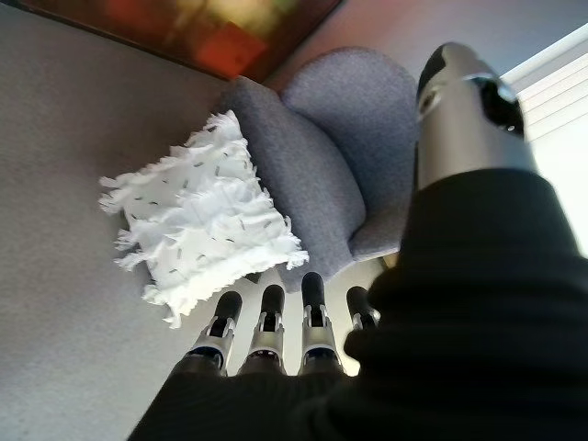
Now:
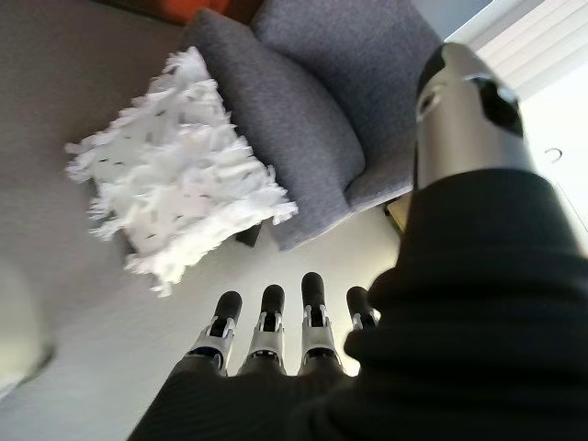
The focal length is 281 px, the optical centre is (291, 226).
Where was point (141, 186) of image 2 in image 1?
[172, 225]
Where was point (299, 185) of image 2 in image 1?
[312, 235]
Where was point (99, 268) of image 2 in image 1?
[119, 298]
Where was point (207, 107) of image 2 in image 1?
[239, 162]
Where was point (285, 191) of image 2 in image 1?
[299, 240]
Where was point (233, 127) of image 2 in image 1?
[258, 180]
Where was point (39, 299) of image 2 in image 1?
[64, 324]
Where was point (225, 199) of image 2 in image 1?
[247, 244]
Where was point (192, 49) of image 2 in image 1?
[230, 112]
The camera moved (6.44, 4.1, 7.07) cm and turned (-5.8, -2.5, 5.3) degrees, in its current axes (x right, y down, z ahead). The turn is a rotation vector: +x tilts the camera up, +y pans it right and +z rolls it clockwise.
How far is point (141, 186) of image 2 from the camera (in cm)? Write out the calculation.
Match in image 1: (172, 225)
Lens distortion: small
With the camera's turn undone = (172, 225) rotated by (5.8, 2.5, -5.3) degrees = (185, 207)
Disparity in x = 185 - 141 = 44 px
Pixels from centre = 185 - 291 = -106 px
Depth = (focal length * move right - pixels from centre * move ahead) / disparity = (281 * 6.44 - (-106) * 7.07) / 44 = (1809.64 - (-749.42)) / 44 = 2559.06 / 44 = 58.2 cm
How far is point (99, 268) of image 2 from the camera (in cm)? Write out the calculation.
Match in image 1: (119, 298)
Lens distortion: small
With the camera's turn undone = (119, 298) rotated by (5.8, 2.5, -5.3) degrees = (145, 281)
Disparity in x = 145 - 99 = 46 px
Pixels from centre = 145 - 291 = -146 px
Depth = (focal length * move right - pixels from centre * move ahead) / disparity = (281 * 6.44 - (-146) * 7.07) / 46 = (1809.64 - (-1032.22)) / 46 = 2841.86 / 46 = 61.8 cm
